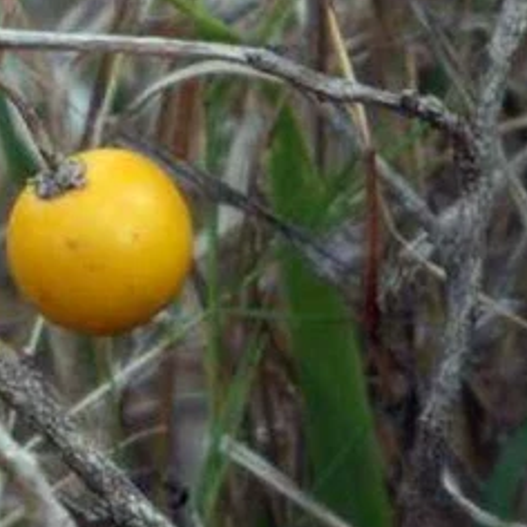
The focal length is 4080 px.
Quick check: width of the ripe yellow fruit seen at (101, 244)? Give it in centimeters. No need to be exact.
Answer: I'd put it at 3cm.
